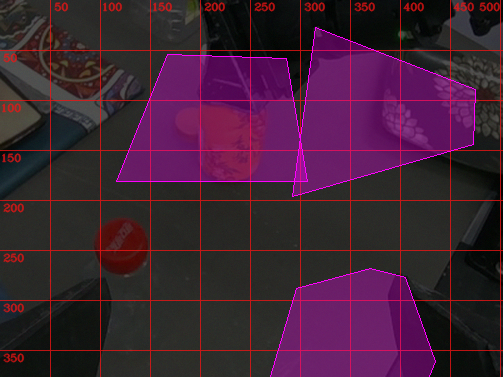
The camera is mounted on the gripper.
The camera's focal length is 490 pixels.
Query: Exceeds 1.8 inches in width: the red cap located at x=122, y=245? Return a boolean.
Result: false
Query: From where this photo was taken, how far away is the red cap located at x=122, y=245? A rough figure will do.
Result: 11 inches
